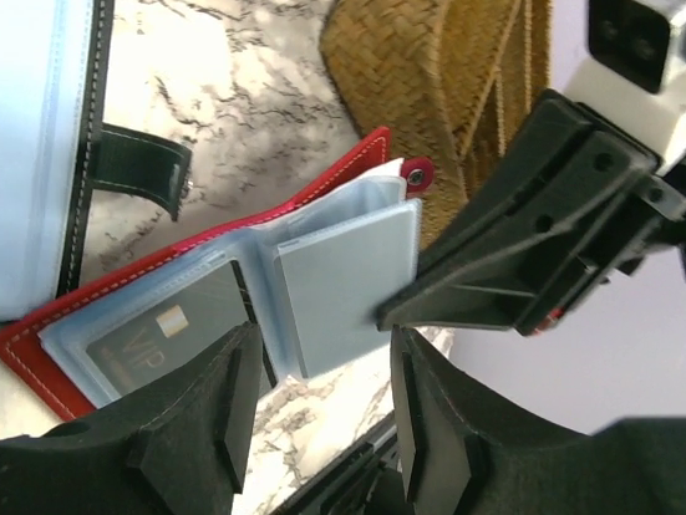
In this picture, how far from the camera is the dark card marked VIP at x=162, y=334 (inches)?
6.5 inches
Assess if the light blue sleeve at x=19, y=132 is at a larger distance from the camera than the light blue credit card at x=345, y=287. Write 1 for yes and 0 for no.
0
How far away from the viewer does point x=570, y=189 sit (inches)?
7.8 inches
Which lies at the greater depth: point x=582, y=85 or point x=301, y=468?
point x=301, y=468
If I'm looking through this camera, how far away is point x=311, y=302 (inches)?
7.4 inches
How far off is point x=166, y=171 from whoever took this picture (inches)?
5.7 inches
